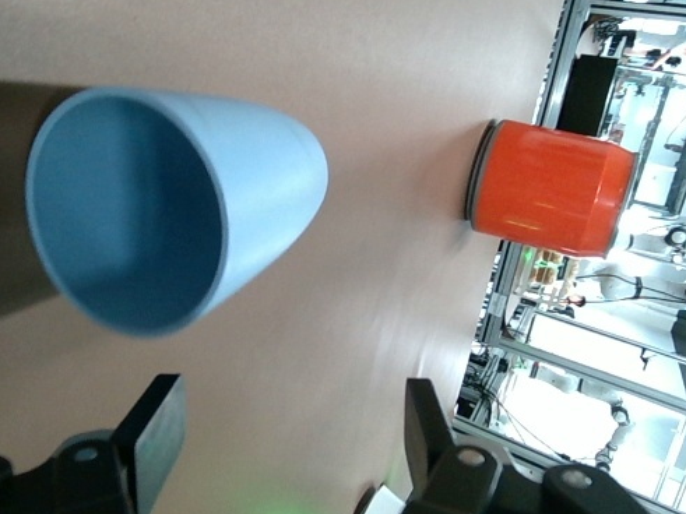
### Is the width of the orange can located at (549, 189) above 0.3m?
No

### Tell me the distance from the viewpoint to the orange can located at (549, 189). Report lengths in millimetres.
708mm

